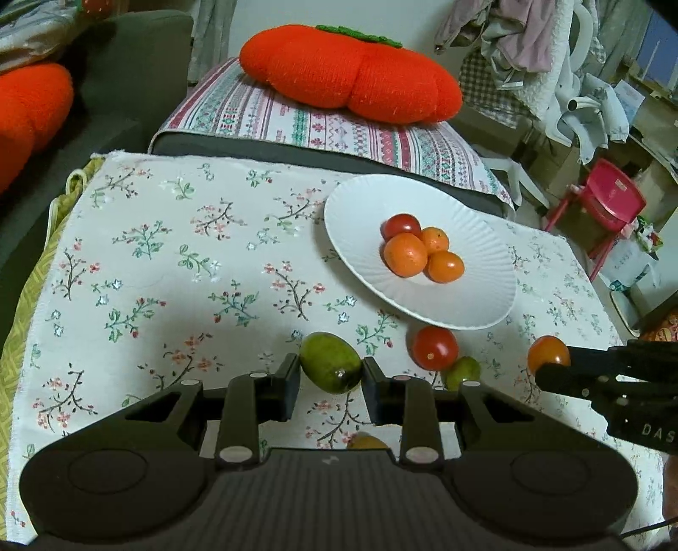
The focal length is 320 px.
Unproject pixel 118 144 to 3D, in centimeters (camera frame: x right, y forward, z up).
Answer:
(-27.8, 31.4, 19.2)

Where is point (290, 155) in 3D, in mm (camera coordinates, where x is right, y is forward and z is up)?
(-49, 366, 167)

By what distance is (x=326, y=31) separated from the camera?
369 mm

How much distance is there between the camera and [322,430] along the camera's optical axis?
0.653 feet

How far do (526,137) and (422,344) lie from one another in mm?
1534

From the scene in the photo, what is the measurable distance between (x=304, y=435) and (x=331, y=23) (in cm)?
194.5

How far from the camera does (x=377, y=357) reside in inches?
9.64

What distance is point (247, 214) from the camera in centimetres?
30.9

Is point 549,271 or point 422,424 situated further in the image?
point 549,271

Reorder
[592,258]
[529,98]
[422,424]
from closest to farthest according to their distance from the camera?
[422,424] → [529,98] → [592,258]

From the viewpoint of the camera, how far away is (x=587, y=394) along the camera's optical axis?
124mm

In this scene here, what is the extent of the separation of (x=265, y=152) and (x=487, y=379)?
1.151 feet

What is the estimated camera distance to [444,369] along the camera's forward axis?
24.2cm

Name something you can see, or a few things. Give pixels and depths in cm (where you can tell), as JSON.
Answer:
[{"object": "red tomato", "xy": [434, 348], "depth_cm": 23.5}, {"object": "orange pumpkin pillow", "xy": [351, 80], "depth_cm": 33.4}, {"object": "striped cushion", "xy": [296, 122], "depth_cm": 37.0}, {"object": "floral cloth", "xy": [169, 271], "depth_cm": 24.3}, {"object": "red stool", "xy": [609, 203]}, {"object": "small green fruit", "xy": [465, 370], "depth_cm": 23.3}]

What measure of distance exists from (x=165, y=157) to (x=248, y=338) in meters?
0.233

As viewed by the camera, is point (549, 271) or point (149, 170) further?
point (549, 271)

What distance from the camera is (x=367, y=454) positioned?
0.061 metres

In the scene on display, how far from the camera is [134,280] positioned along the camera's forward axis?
226mm
